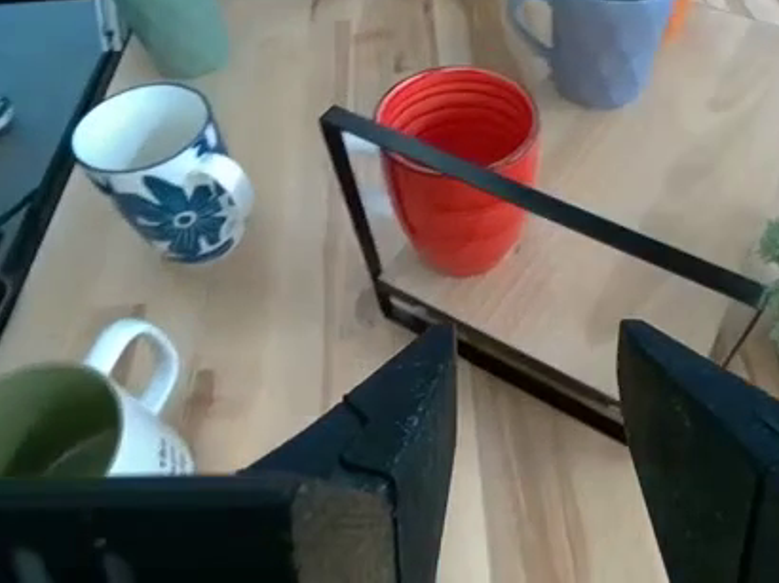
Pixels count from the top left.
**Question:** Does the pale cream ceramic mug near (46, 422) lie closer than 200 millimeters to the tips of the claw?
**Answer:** no

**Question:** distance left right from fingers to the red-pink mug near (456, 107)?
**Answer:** 26 millimeters to the left

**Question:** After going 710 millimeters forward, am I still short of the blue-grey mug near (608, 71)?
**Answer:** no

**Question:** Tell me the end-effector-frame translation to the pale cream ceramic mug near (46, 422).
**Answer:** 245 millimeters to the left, 150 millimeters down, 176 millimeters forward

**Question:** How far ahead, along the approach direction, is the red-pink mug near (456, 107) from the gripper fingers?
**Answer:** approximately 262 millimeters

